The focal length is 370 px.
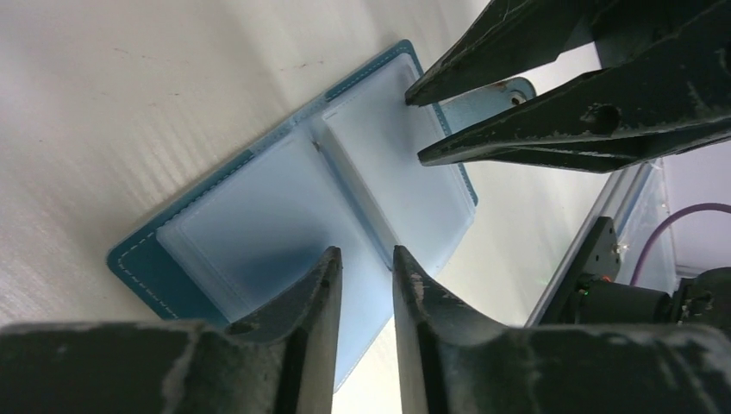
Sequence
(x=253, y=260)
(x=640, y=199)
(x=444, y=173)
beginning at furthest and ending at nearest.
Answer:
(x=640, y=199) > (x=444, y=173) > (x=253, y=260)

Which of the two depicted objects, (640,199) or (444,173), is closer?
(444,173)

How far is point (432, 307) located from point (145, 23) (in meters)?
0.122

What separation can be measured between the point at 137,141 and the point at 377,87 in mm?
99

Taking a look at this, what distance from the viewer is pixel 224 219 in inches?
5.14

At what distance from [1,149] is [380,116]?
12.8 centimetres

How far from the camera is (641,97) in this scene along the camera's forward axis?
0.088 meters

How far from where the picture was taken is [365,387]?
18.4 cm

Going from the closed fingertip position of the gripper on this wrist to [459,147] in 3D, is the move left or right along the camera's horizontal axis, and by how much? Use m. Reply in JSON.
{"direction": "right", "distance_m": 0.035}

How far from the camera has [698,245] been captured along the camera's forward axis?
0.535 m

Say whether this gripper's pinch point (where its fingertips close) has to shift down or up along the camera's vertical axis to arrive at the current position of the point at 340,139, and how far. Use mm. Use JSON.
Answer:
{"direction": "up", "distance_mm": 47}

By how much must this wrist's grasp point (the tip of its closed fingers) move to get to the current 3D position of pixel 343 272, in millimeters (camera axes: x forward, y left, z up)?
(12, 10, -9)

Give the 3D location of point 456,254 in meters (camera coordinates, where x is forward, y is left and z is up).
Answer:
(0.223, -0.051, -0.027)

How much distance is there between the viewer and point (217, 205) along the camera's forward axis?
0.129 m

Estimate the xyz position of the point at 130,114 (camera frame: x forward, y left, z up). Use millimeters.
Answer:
(116, 75, 29)

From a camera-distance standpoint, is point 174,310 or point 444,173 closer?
point 174,310

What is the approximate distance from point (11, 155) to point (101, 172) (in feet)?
0.065

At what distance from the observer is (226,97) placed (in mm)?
134

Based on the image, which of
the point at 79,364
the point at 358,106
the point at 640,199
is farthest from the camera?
the point at 640,199

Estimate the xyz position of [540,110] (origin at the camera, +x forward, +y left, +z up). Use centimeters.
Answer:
(11.4, -5.2, 3.0)

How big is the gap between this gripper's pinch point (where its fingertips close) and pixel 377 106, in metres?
0.068

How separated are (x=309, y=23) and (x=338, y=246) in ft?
0.307

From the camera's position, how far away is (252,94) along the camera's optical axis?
140mm

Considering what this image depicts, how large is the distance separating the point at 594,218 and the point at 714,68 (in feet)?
1.045

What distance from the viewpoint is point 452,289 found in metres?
0.224

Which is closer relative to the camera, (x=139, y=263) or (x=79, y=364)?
(x=79, y=364)

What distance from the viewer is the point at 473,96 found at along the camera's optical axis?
0.203 meters
